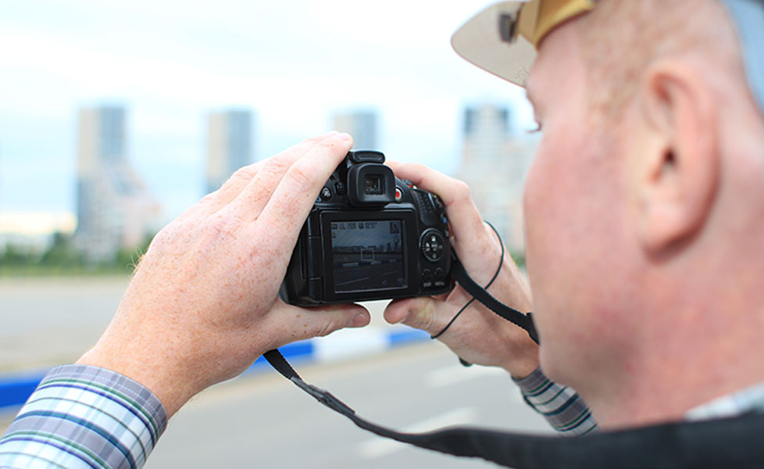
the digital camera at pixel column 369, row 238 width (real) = 0.120 metres
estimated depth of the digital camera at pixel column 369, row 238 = 0.613 metres
